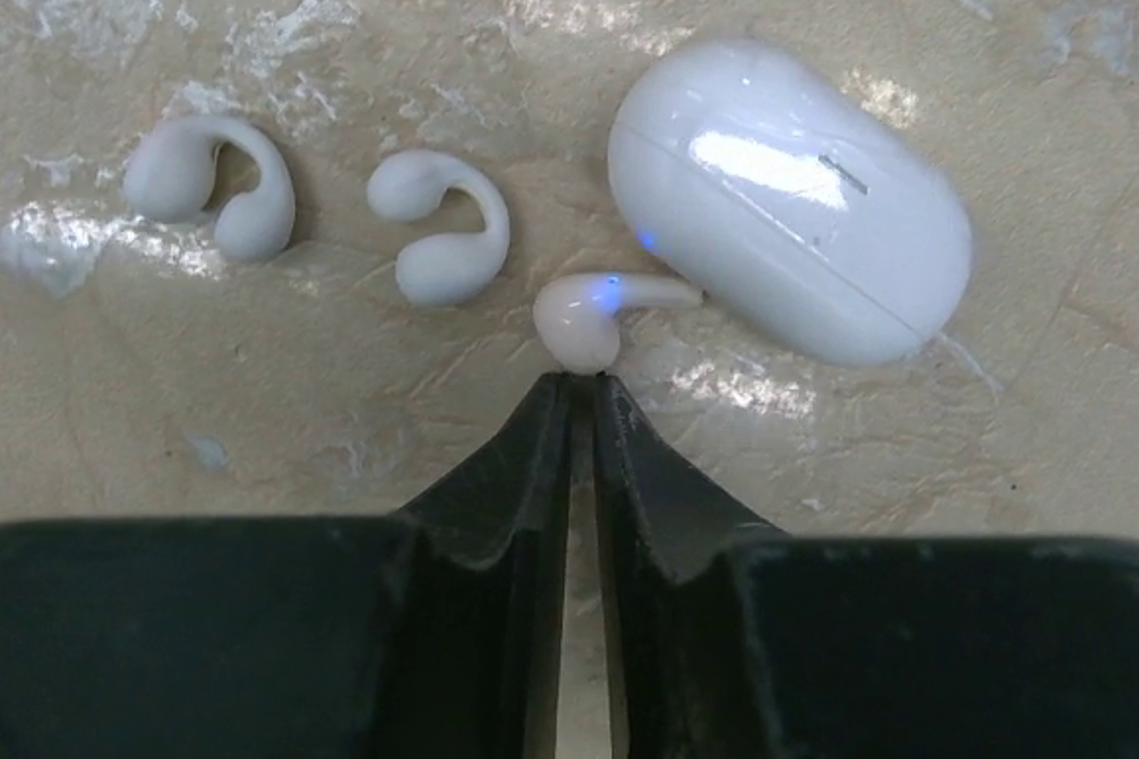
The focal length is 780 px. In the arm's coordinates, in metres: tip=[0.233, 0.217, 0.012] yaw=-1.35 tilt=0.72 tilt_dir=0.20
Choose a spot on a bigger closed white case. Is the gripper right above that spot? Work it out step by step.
Bigger closed white case: at (793, 199)
Going straight down, the gripper lands at: (580, 391)
Gap right in the picture ≈ 0.033 m
Gap up in the picture ≈ 0.038 m
Picture right, in the arm's axes = (cos(yaw), sin(yaw)) = (cos(-1.35), sin(-1.35)) = (0.219, -0.976)
Picture up, in the arm's axes = (-sin(yaw), cos(yaw)) = (0.976, 0.219)
Move = gap right * picture right + gap up * picture up = 0.033 * (0.219, -0.976) + 0.038 * (0.976, 0.219) = (0.044, -0.024) m
New position = tip + move = (0.233, 0.217) + (0.044, -0.024) = (0.277, 0.193) m
Length of the move = sqrt(0.044^2 + (-0.024)^2) = 0.050 m
Lined up (within 0.02 m)? 0.050 >= 0.02, so no
